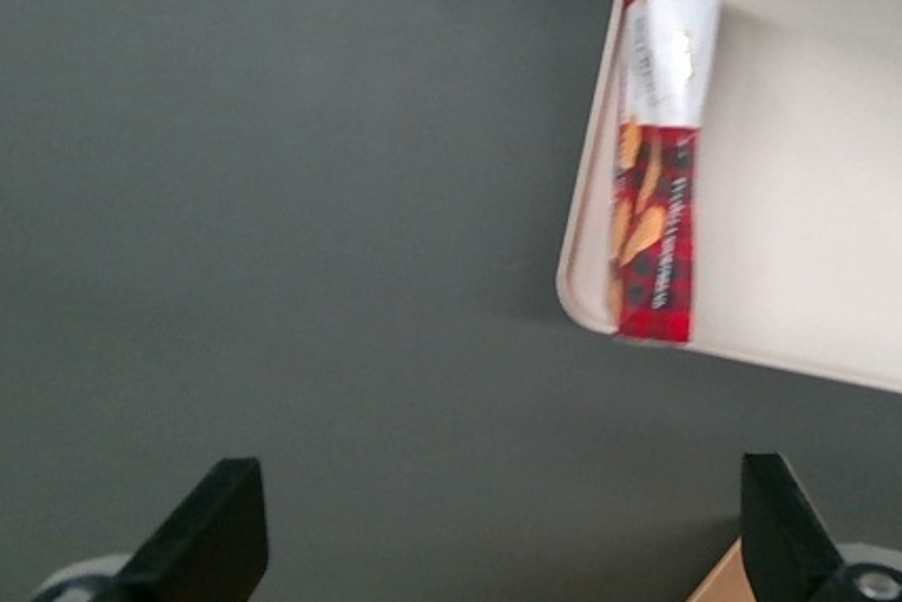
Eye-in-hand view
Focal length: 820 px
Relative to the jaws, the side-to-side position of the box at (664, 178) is 71mm right.
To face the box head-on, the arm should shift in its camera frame up.
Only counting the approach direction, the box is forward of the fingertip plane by 282mm.
